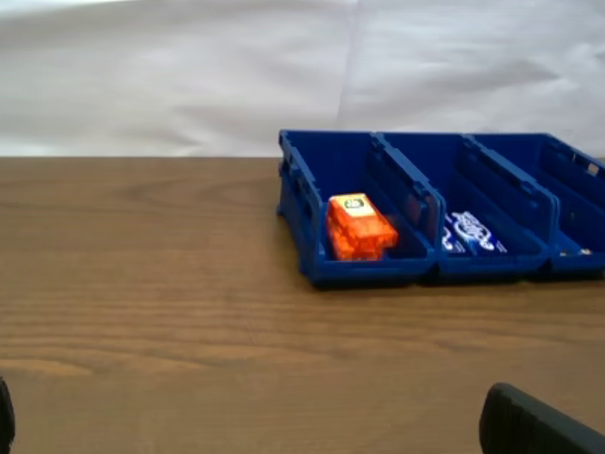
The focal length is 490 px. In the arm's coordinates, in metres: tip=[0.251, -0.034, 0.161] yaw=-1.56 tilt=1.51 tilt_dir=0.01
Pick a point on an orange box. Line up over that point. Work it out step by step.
Orange box: pixel (361, 231)
Spot straight below the gripper: below the image
Error right in the image ≈ 0.092 m
Error up in the image ≈ 0.284 m
Image right, in the arm's axes = (cos(yaw), sin(yaw)) = (cos(-1.56), sin(-1.56)) = (0.011, -1.000)
Image up, in the arm's axes = (-sin(yaw), cos(yaw)) = (1.000, 0.011)
Move = error right × image right + error up × image up = 0.092 × (0.011, -1.000) + 0.284 × (1.000, 0.011) = (0.285, -0.089) m
Goal = tip + move = (0.251, -0.034) + (0.285, -0.089) = (0.536, -0.123) m
Distance to move = √(0.285² + (-0.089)²) = 0.299 m
Lined up already (within 0.02 m)? 0.299 ≥ 0.02, so no
